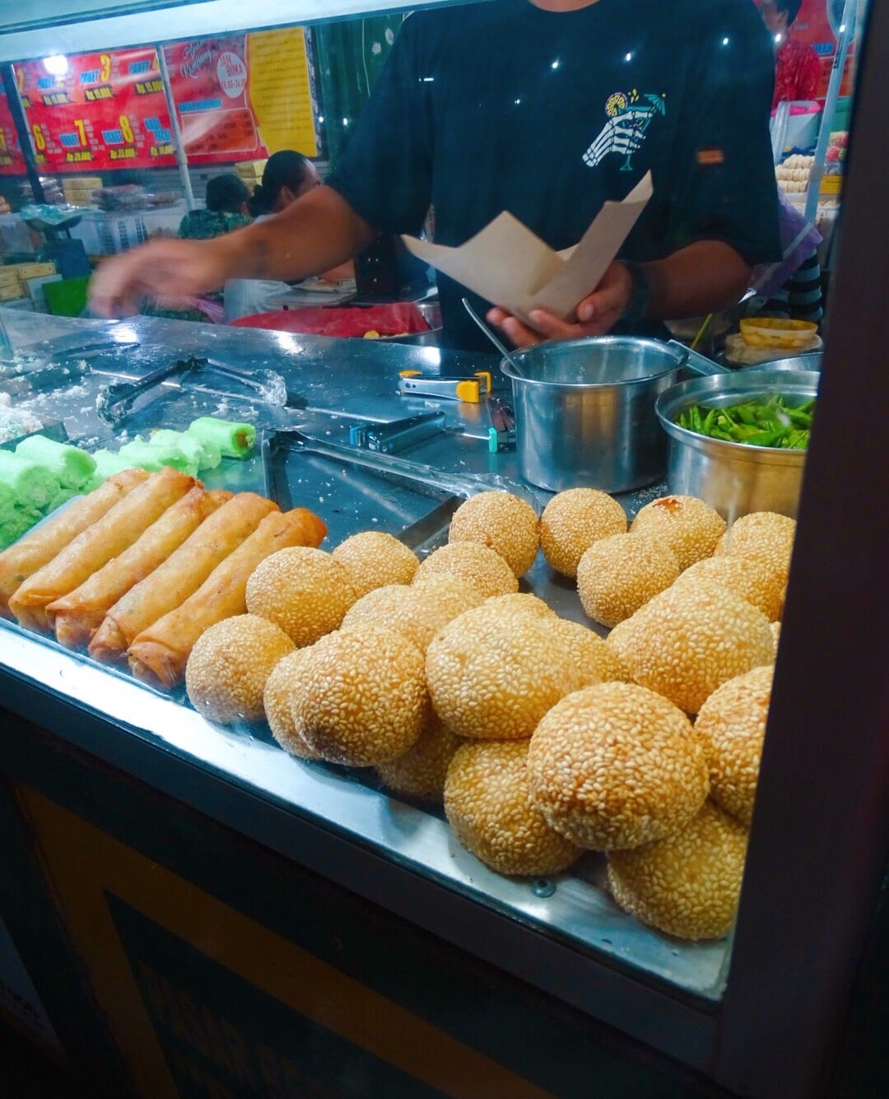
the metal pot @ [594, 409] how wide
Report lengths in centimetres.
Answer: 15.5 cm
Wider than 5 cm? I mean the golden sesame ball @ [616, 766]. Reply YES or NO.
Answer: YES
Estimate the camera's range to the golden sesame ball @ [616, 766]. Report lengths in centimetres.
Answer: 41.5 cm
